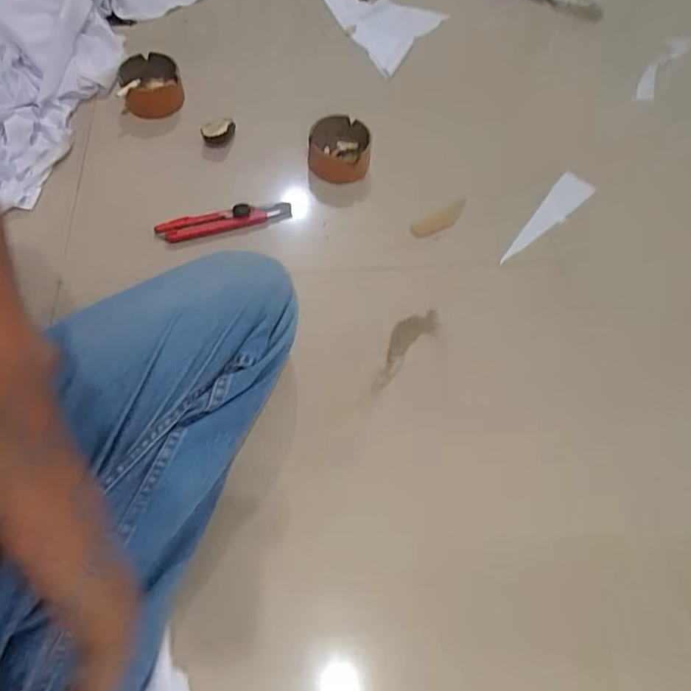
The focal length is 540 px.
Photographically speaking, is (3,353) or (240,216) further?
(240,216)

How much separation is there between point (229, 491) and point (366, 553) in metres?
0.146

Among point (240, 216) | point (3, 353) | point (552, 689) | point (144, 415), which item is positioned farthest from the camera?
point (240, 216)

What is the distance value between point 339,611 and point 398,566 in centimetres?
7.0

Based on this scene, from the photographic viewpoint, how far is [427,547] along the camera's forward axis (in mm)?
572

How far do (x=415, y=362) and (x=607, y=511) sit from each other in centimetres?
24.5

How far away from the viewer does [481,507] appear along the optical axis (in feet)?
1.945

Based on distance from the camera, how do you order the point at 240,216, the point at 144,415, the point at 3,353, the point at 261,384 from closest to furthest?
1. the point at 3,353
2. the point at 144,415
3. the point at 261,384
4. the point at 240,216

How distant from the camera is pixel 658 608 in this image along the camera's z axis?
57.3 centimetres

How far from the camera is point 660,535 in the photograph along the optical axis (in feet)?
1.926

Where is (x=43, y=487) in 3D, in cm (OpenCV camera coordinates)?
(-12.9, 5.9, 23.4)

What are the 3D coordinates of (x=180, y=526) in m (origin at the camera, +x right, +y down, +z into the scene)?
(-0.137, 0.147, 0.464)

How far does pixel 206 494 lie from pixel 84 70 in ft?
2.106

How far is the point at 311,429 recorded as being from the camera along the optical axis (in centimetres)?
57.3

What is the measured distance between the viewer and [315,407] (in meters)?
0.579

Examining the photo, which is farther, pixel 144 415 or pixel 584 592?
pixel 584 592

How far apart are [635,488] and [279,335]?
404 millimetres

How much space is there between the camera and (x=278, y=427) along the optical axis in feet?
1.823

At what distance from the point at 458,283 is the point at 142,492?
16.39 inches

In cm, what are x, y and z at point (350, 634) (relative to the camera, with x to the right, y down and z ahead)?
(0.2, 25.5, 52.3)

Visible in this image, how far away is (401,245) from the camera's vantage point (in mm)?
675

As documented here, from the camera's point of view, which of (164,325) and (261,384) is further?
(261,384)

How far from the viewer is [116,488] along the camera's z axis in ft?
1.414
